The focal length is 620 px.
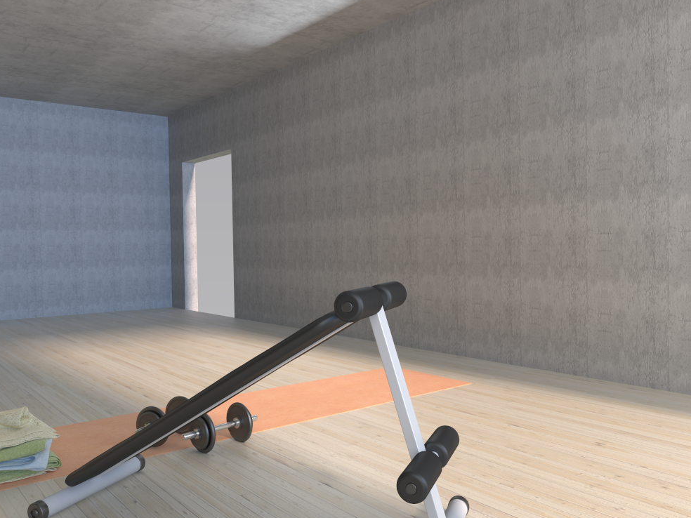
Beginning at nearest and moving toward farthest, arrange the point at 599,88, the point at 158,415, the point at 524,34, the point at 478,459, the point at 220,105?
the point at 478,459 < the point at 158,415 < the point at 599,88 < the point at 524,34 < the point at 220,105

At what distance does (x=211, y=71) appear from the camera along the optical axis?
22.1 feet

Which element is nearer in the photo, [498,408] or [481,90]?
[498,408]

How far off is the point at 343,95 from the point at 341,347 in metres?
2.35

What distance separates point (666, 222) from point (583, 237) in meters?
0.51

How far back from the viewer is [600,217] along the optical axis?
3.86 meters

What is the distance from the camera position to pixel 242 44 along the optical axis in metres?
5.86

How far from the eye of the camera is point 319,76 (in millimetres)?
6122

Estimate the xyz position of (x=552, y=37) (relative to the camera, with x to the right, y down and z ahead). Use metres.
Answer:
(1.36, -1.45, 4.10)

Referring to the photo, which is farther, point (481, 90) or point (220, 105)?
point (220, 105)

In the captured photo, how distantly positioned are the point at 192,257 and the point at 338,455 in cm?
664

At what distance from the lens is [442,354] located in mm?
4881

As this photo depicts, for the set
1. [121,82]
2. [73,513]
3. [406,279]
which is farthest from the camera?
[121,82]

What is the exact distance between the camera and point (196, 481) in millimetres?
2301

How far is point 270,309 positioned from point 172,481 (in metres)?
4.67

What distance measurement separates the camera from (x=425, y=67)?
16.4ft

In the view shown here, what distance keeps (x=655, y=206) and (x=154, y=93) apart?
19.7ft

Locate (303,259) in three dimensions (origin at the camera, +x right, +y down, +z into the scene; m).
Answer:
(-0.43, 0.00, 6.41)

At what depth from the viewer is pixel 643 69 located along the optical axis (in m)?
3.64

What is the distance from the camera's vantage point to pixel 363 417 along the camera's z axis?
3.11 m

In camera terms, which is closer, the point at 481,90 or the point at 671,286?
the point at 671,286

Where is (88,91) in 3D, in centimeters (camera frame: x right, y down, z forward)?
(-309, -202, 751)

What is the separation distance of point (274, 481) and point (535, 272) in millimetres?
2605
